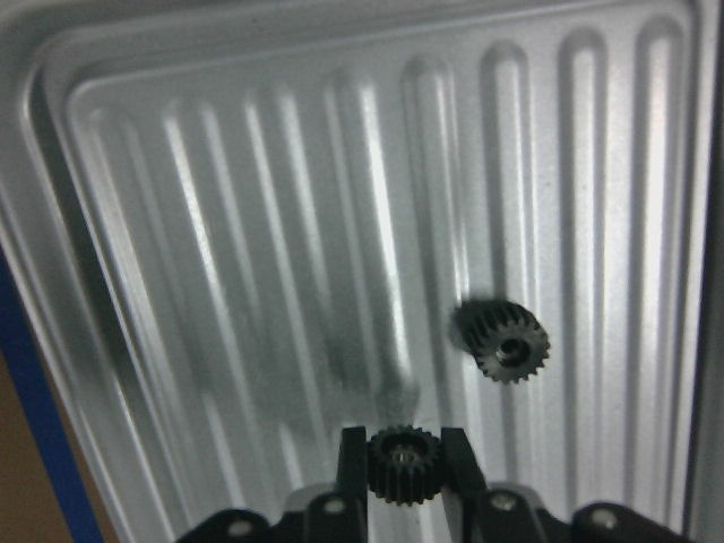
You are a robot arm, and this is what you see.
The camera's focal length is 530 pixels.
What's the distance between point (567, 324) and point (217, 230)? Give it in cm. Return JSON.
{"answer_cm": 11}
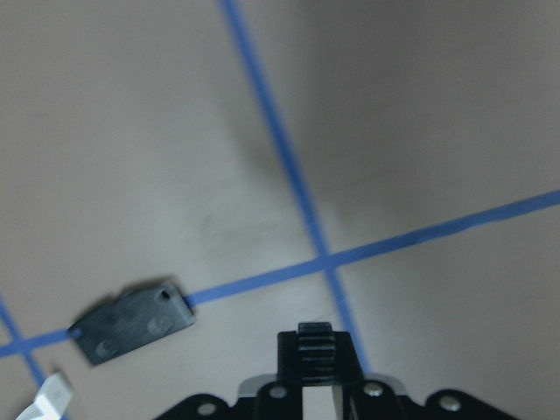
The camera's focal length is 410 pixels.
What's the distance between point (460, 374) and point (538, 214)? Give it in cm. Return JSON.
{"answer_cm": 13}
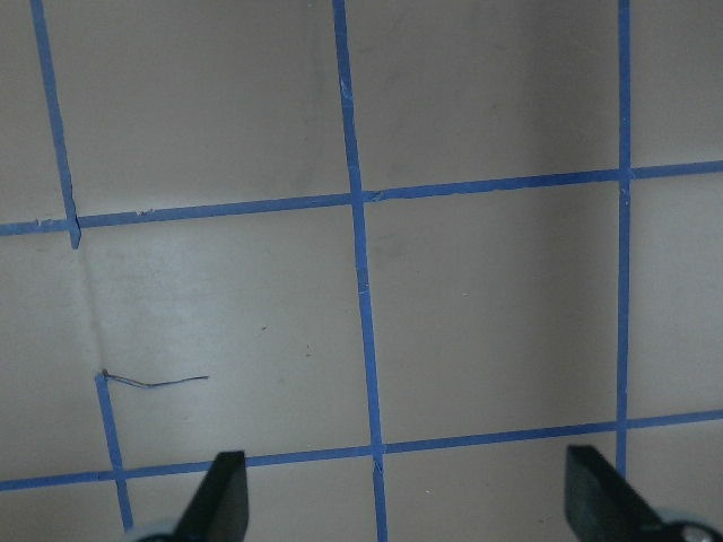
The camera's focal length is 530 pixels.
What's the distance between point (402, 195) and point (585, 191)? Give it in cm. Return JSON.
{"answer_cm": 16}
